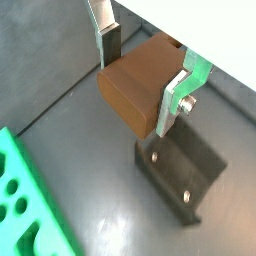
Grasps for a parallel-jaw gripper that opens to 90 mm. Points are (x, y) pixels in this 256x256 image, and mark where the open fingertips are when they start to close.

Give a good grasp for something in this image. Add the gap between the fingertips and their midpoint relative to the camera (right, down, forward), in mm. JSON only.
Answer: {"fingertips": [[153, 196], [165, 179]], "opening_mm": 31, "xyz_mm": [58, 74, 262]}

